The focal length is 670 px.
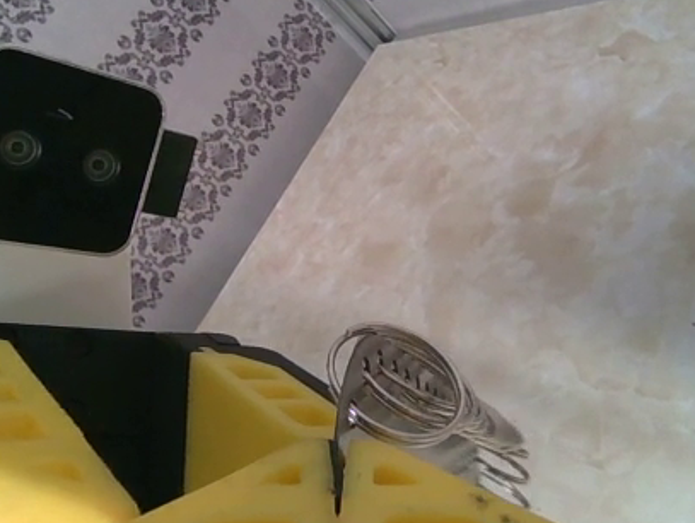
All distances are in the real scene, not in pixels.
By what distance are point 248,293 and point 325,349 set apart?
17.0 centimetres

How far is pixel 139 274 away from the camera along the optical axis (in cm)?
74.7

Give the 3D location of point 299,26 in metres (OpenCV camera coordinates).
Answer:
(-0.059, -0.288, 0.809)

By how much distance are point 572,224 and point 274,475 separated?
15.84 inches

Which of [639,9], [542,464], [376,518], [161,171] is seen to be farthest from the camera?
[639,9]

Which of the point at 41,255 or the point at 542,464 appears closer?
the point at 41,255

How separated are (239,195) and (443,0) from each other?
322mm

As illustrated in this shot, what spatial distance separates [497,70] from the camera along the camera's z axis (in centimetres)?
60.6

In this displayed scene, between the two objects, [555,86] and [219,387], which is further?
[555,86]

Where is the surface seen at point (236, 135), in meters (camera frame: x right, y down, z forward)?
(-0.131, -0.148, 0.786)

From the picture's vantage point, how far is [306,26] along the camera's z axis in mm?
813

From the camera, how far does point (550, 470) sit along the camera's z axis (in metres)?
0.37

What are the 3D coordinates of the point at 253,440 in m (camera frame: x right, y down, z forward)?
(-0.018, 0.033, 0.127)

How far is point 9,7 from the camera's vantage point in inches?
24.84

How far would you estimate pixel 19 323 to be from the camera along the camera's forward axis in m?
0.16

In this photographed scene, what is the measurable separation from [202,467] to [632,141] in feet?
1.32

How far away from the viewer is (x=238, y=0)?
0.76m

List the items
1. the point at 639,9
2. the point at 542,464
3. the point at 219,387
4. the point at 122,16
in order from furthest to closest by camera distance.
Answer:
the point at 122,16, the point at 639,9, the point at 542,464, the point at 219,387

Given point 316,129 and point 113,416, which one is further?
point 316,129

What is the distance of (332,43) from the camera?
2.746 feet

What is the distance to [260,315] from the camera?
660 millimetres

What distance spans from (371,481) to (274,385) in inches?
2.53

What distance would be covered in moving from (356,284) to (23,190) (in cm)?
44.0
